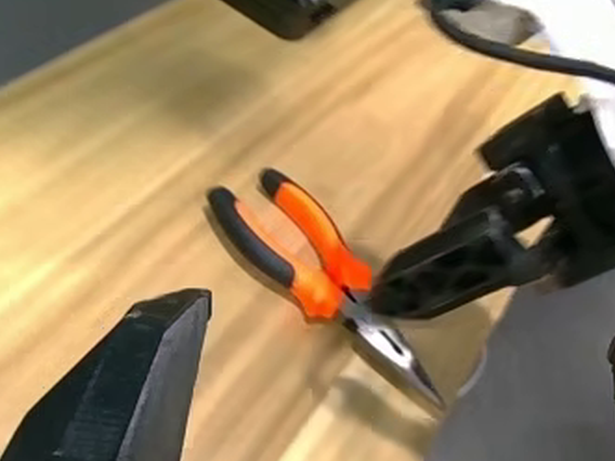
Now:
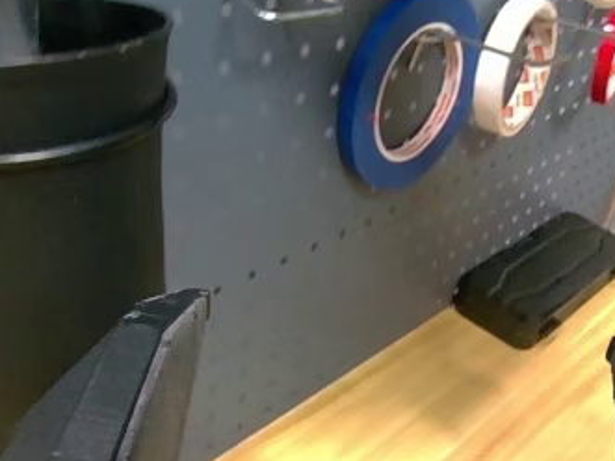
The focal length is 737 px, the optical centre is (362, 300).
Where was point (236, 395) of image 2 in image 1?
out of view
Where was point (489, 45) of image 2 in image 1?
out of view
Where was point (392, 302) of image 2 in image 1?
out of view
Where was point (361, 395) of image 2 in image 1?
[80, 84]
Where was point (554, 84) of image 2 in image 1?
out of view
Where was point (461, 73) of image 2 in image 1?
out of view
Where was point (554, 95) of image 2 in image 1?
out of view
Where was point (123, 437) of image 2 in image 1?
on the gripper
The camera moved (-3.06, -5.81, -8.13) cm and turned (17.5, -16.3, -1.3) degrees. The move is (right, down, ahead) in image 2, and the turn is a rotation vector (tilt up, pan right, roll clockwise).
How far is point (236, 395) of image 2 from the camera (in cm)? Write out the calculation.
In image 1: out of view, so can't triangulate
Estimated depth ≈ 45.4 cm
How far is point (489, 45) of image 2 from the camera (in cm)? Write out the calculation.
In image 1: out of view, so can't triangulate
Estimated depth ≈ 44.0 cm
